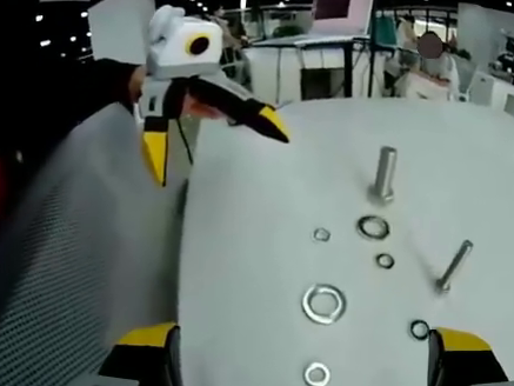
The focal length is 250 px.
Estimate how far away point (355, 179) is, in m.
0.318
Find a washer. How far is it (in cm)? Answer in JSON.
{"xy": [321, 287], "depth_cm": 20.5}
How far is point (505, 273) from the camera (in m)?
0.191
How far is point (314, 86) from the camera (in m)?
2.275
